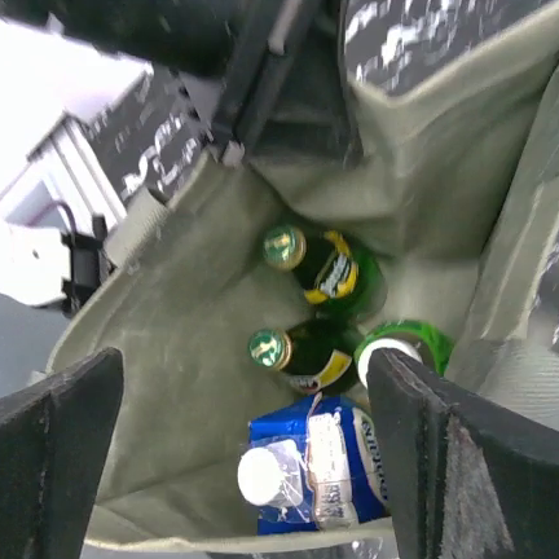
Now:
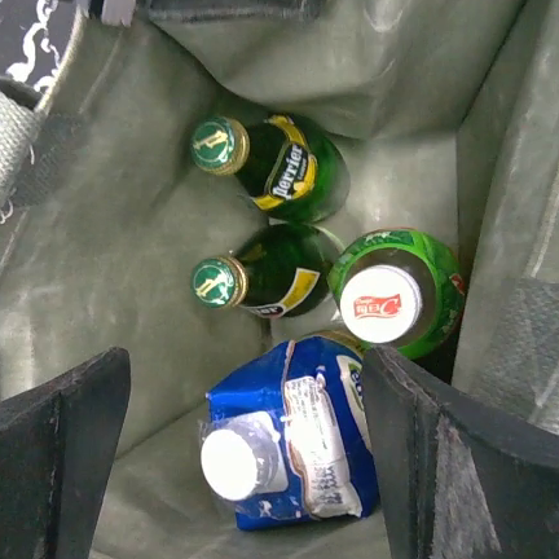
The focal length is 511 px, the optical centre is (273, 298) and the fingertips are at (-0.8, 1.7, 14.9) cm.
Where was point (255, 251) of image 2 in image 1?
[300, 332]
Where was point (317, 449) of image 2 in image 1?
[328, 470]
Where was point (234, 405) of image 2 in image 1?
[269, 433]
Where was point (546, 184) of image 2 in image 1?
[498, 284]
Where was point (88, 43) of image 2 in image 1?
[207, 172]
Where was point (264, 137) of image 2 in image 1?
[318, 245]
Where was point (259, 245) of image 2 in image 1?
[304, 329]
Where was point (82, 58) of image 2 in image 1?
[201, 180]
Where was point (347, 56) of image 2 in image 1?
[378, 192]
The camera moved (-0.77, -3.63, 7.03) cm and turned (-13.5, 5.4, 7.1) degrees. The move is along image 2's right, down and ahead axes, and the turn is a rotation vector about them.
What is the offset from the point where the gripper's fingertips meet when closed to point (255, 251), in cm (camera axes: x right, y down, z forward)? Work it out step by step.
Same point in image 1: (300, 332)
Lens distortion: small
With the camera's turn undone = (300, 332) rotated by (13.5, -5.4, -7.1) degrees = (248, 210)
Parallax in y = 210 - 251 = -41 px
Pixels from centre = 210 - 298 = -88 px
Depth = (focal length * move down - pixels from centre * move ahead) / parallax = (511 * (-3.63) - (-88) * 7.03) / (-41) = (-1854.93 - (-618.64)) / (-41) = -1236.29 / (-41) = 30.2 cm
Right of the camera = (x - centre x) * depth / focal length = (255 - 273) * 30.2 / 511 = -1.1 cm
Down from the camera = (y - centre y) * depth / focal length = (251 - 298) * 30.2 / 511 = -2.8 cm
From the fingertips = (right, down, depth) - fingertips = (-1.1, -2.8, 30.2) - (-0.8, 1.7, 14.9) = (-0.3, -4.5, 15.3) cm
Would closing now pinch that exact spot? no
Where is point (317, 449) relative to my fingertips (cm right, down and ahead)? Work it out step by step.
Same point in image 1: (328, 470)
Lens distortion: small
With the camera's turn undone = (328, 470) rotated by (13.5, -5.4, -7.1) degrees = (291, 338)
Parallax in y = 338 - 449 = -111 px
Pixels from centre = 338 - 298 = 40 px
Depth = (focal length * move down - pixels from centre * move ahead) / parallax = (511 * (-3.63) - 40 * 7.03) / (-111) = (-1854.93 - 281.2) / (-111) = -2136.13 / (-111) = 19.2 cm
Right of the camera = (x - centre x) * depth / focal length = (317 - 273) * 19.2 / 511 = 1.7 cm
Down from the camera = (y - centre y) * depth / focal length = (449 - 298) * 19.2 / 511 = 5.7 cm
From the fingertips = (right, down, depth) - fingertips = (1.7, 5.7, 19.2) - (-0.8, 1.7, 14.9) = (2.5, 4.0, 4.3) cm
Would closing now pinch that exact spot? no
